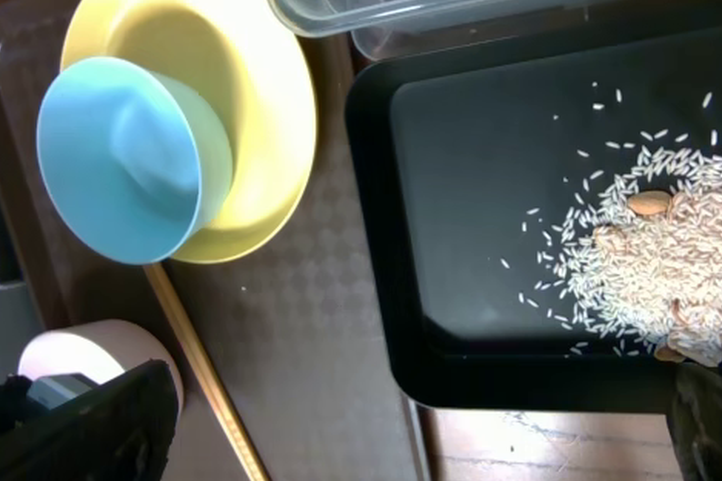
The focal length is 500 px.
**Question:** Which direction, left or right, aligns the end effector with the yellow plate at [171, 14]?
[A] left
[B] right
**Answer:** A

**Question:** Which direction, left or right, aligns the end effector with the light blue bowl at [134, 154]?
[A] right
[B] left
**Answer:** B

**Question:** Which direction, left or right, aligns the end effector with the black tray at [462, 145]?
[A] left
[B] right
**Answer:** B

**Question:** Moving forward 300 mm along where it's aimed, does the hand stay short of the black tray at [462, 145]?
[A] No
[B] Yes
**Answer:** A

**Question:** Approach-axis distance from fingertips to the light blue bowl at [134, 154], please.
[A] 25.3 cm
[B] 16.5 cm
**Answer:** A

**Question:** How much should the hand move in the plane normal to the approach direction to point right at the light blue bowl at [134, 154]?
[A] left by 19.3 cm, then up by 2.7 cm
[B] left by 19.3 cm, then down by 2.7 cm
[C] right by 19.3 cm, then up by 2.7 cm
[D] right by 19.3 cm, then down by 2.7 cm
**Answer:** B

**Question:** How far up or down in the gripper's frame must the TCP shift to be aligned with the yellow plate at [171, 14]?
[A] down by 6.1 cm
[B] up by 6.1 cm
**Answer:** B

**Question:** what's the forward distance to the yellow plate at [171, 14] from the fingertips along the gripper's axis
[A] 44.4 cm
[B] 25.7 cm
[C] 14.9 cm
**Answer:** B

